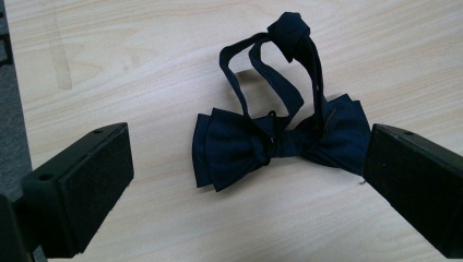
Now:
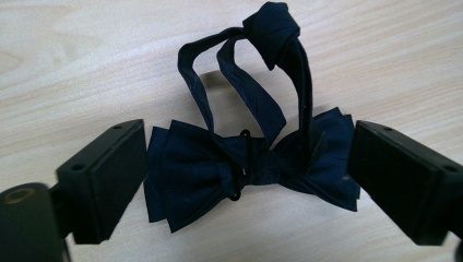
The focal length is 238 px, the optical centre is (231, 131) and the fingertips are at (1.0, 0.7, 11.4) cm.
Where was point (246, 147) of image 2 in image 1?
[272, 123]
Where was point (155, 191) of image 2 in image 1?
[202, 162]
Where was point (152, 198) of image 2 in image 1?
[199, 168]
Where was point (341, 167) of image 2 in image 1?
[353, 143]
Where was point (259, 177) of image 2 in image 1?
[284, 148]
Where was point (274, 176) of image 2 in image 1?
[296, 147]
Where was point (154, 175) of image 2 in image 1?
[200, 149]
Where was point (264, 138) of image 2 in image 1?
[287, 117]
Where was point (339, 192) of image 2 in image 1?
[352, 161]
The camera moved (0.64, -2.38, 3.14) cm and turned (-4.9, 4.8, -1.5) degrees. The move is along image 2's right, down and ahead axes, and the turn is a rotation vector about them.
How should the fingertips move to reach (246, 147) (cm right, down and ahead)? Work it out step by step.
Same point in image 1: (272, 123)
Lens distortion: small
With the camera's turn undone = (272, 123) rotated by (4.9, -4.8, 1.5) degrees = (252, 104)
Parallax in y = 104 - 147 = -43 px
Pixels from centre = 104 - 131 = -27 px
Depth = (focal length * move down - pixels from centre * move ahead) / parallax = (238 * (-2.38) - (-27) * 3.14) / (-43) = (-566.44 - (-84.78)) / (-43) = -481.66 / (-43) = 11.2 cm
Right of the camera = (x - centre x) * depth / focal length = (246 - 231) * 11.2 / 238 = 0.7 cm
Down from the camera = (y - centre y) * depth / focal length = (147 - 131) * 11.2 / 238 = 0.8 cm
From the fingertips = (right, down, depth) - fingertips = (0.7, 0.8, 11.2) - (1.0, 0.7, 11.4) = (-0.3, 0.1, -0.2) cm
Between the fingers? yes
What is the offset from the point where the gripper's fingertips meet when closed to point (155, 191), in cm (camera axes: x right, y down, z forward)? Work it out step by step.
Same point in image 1: (202, 162)
Lens distortion: small
With the camera's turn undone = (202, 162) rotated by (4.9, -4.8, 1.5) degrees = (181, 141)
Parallax in y = 141 - 191 = -50 px
Pixels from centre = 141 - 131 = 10 px
Depth = (focal length * move down - pixels from centre * move ahead) / parallax = (238 * (-2.38) - 10 * 3.14) / (-50) = (-566.44 - 31.4) / (-50) = -597.84 / (-50) = 12.0 cm
Right of the camera = (x - centre x) * depth / focal length = (155 - 231) * 12.0 / 238 = -3.8 cm
Down from the camera = (y - centre y) * depth / focal length = (191 - 131) * 12.0 / 238 = 3.0 cm
From the fingertips = (right, down, depth) - fingertips = (-3.8, 3.0, 12.0) - (1.0, 0.7, 11.4) = (-4.8, 2.3, 0.6) cm
Between the fingers? no
